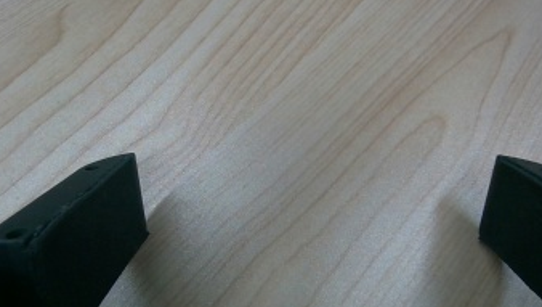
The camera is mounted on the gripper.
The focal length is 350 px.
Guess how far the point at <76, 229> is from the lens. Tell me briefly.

About 6.5cm.

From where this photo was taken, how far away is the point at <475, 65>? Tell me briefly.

Roughly 11.9cm.

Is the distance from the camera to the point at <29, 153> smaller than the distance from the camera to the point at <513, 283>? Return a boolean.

False

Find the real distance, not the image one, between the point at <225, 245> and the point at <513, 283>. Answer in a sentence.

It comes to 7.8cm.

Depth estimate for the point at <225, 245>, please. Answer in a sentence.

It's roughly 9.5cm from the lens.

